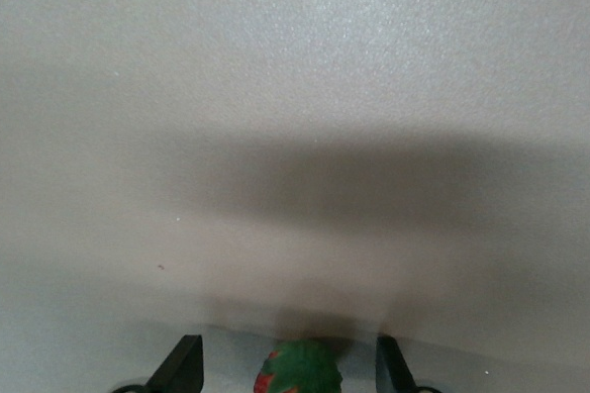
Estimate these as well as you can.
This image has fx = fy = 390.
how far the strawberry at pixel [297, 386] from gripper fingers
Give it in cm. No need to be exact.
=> Approx. 4 cm
